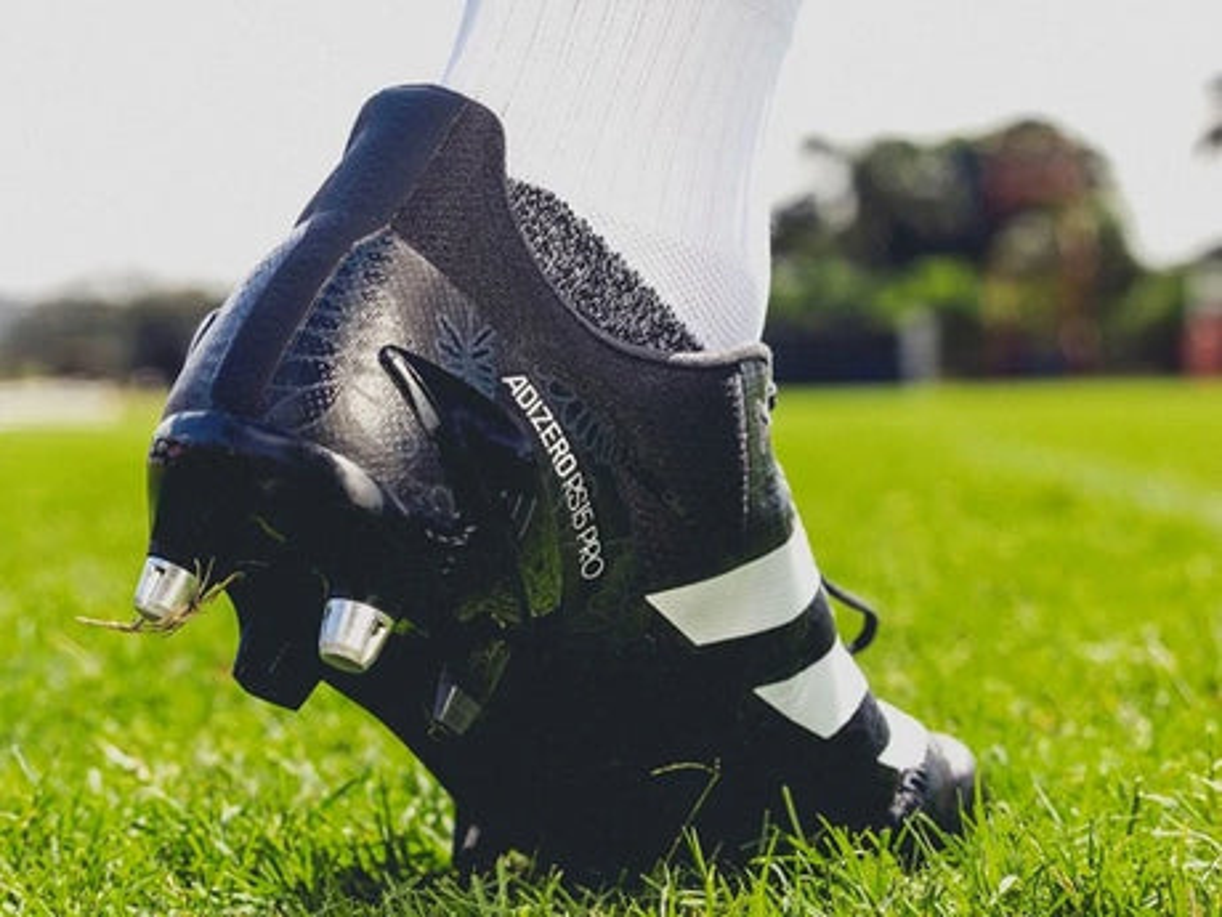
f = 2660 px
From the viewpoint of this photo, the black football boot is 686 millimetres away.
